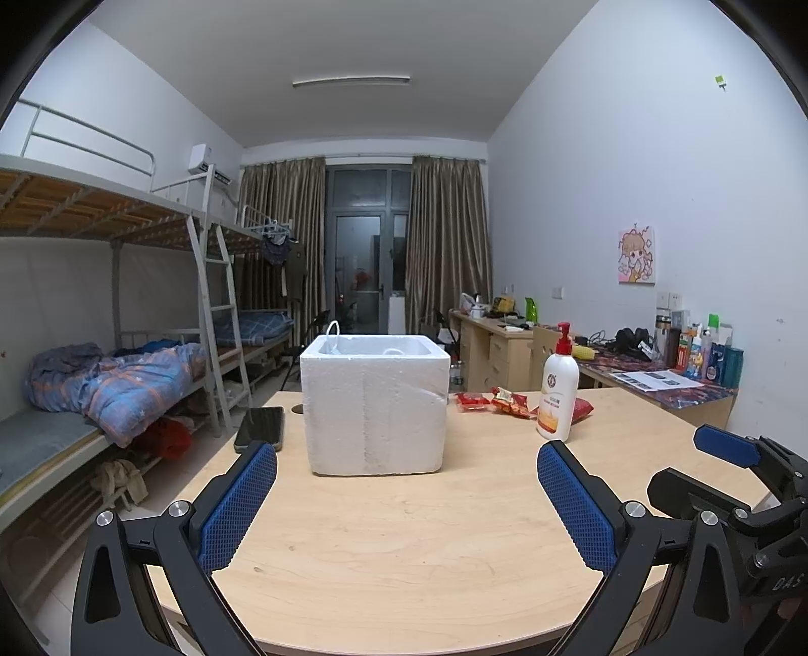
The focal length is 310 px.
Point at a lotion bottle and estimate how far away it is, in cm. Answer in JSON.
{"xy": [559, 383], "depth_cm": 45.2}
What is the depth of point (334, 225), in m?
3.76
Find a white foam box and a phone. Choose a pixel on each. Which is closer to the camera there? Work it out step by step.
White foam box: at (374, 397), depth: about 36.0 cm
Phone: at (262, 424), depth: about 48.9 cm
Comparison: 36.0 < 48.9
Closer: white foam box
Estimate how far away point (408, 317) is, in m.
3.81
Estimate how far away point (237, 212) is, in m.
3.46
